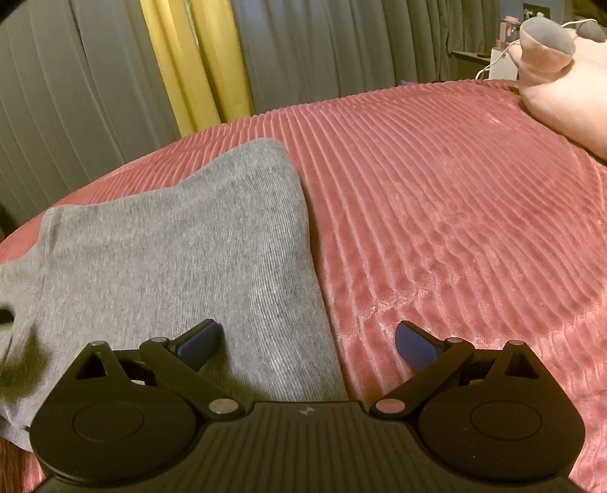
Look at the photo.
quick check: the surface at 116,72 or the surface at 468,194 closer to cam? The surface at 468,194.
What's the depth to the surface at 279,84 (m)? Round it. Approximately 1.01 m.
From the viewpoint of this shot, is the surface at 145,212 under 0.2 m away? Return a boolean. False
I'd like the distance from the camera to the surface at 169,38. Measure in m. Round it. Approximately 0.76 m.
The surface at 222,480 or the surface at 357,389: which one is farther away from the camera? The surface at 357,389.
